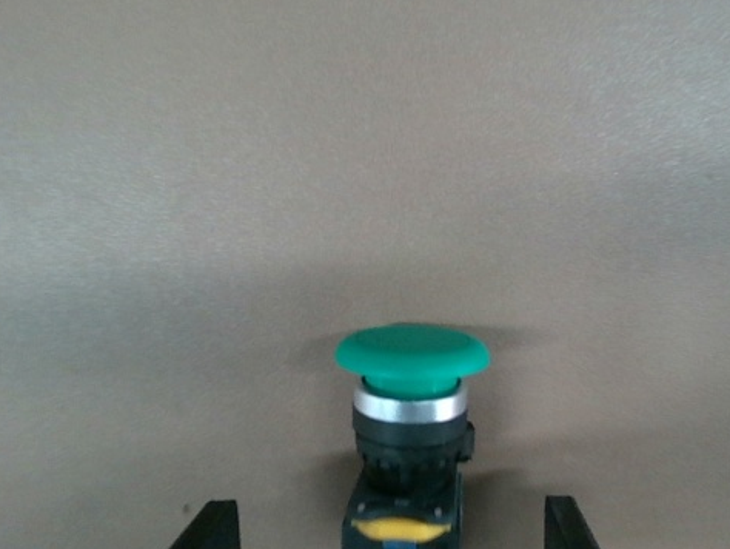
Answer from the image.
- how far do my fingers have to go to hit the green-capped button at (413, 426), each way
(Unit: centimetres) Count right and down and forward as positive.
= [0.6, -3.1, -1.6]
